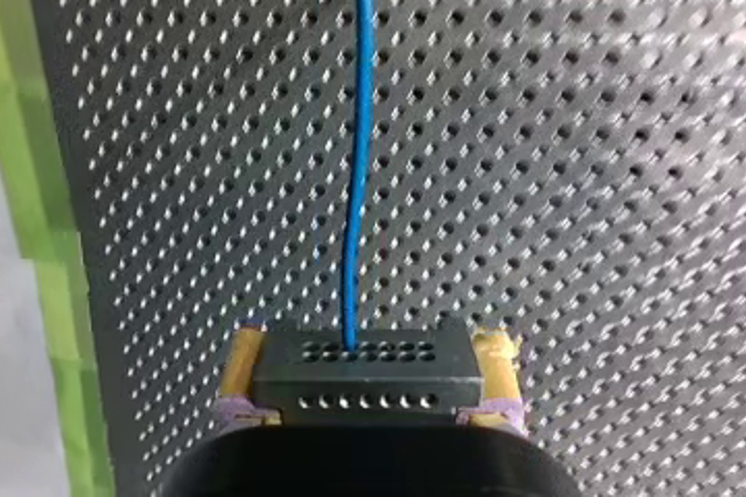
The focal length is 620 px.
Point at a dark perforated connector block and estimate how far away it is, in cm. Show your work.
Location: (394, 382)
Edges: (255, 371), (479, 371)
Span in pixels = 479 - 255 = 224 px
Real span ≈ 4.0 cm
Depth = focal length × real span / span in pixels = 620 × 4.0 / 224 = 11.1 cm
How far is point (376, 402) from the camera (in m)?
0.111
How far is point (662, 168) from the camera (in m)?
0.340
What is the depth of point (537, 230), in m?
0.367
